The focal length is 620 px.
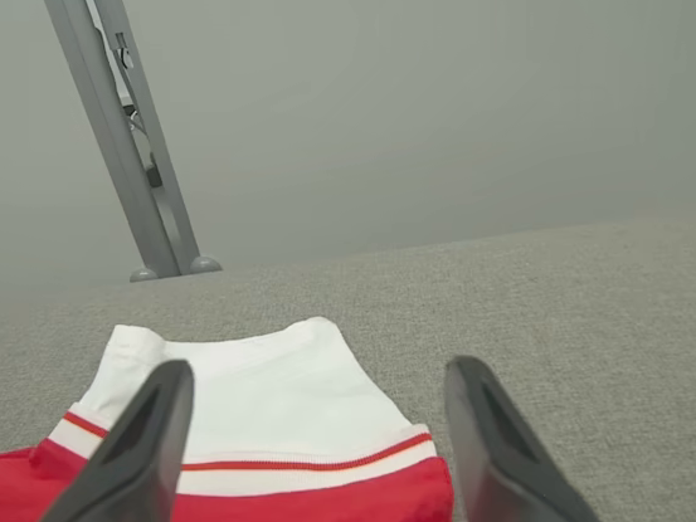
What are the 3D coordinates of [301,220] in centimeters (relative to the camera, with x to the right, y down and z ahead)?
(-5.5, -4.6, 72.4)

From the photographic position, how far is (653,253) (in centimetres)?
35.7

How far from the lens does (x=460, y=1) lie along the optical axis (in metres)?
0.605

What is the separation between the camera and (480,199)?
700 mm

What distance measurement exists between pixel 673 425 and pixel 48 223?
68.8 cm

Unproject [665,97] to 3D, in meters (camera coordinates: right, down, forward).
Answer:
(0.314, -0.163, 0.638)

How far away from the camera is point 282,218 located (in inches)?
28.47

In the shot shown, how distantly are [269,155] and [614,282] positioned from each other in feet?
1.437

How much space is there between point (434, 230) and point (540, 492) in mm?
648

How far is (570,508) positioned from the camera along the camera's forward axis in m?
0.077

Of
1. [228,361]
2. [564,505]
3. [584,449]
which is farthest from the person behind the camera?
[228,361]

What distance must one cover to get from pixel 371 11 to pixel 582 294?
400 mm

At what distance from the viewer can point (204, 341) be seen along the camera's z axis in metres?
0.322

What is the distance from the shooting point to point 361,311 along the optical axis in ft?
1.098

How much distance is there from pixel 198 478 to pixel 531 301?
0.617 ft

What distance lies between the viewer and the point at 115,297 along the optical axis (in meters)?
0.403

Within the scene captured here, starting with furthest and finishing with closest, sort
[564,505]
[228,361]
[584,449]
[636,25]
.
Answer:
1. [636,25]
2. [228,361]
3. [584,449]
4. [564,505]

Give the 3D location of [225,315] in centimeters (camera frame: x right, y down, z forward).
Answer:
(-7.0, 3.1, 35.0)

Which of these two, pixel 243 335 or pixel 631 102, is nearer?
pixel 243 335

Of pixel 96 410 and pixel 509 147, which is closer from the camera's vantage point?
pixel 96 410

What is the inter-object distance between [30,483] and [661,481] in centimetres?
23.3

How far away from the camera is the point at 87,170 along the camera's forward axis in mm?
690

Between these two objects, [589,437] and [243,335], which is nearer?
[589,437]
